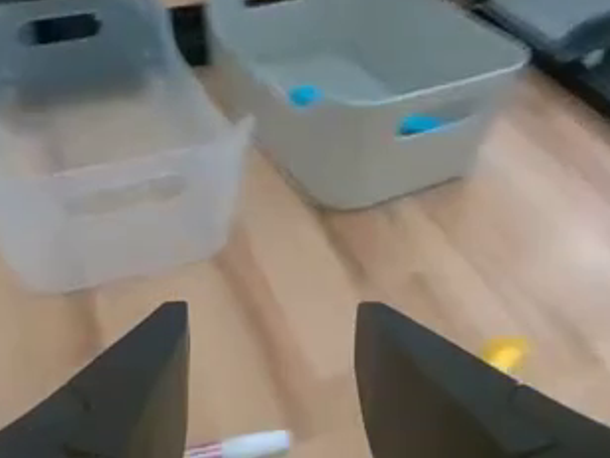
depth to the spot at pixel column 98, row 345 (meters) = 0.30
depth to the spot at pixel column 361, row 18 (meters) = 0.52
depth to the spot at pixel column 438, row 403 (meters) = 0.08
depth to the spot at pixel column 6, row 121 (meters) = 0.43
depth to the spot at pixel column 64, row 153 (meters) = 0.41
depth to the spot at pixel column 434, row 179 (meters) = 0.42
